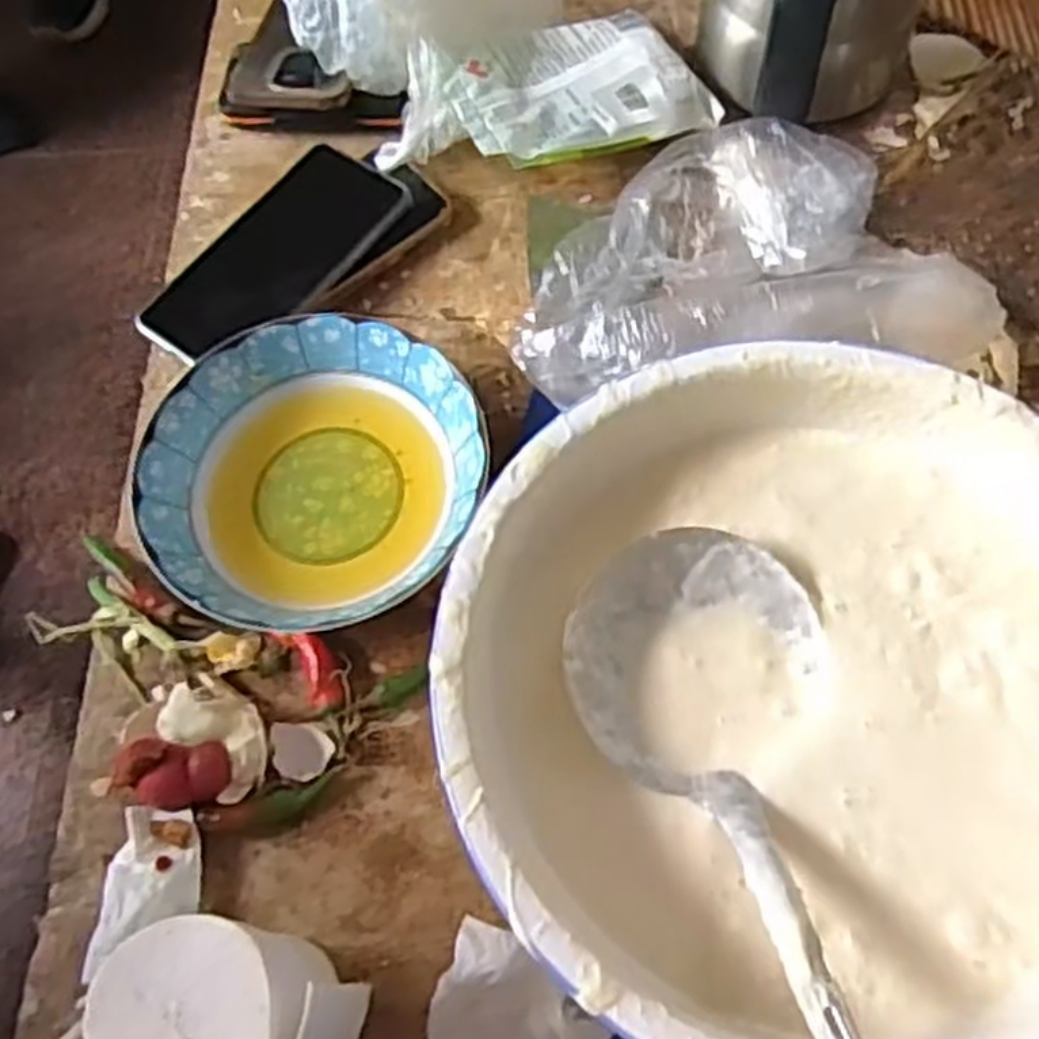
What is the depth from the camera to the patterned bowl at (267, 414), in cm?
53.3
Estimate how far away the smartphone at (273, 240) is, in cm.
61.2
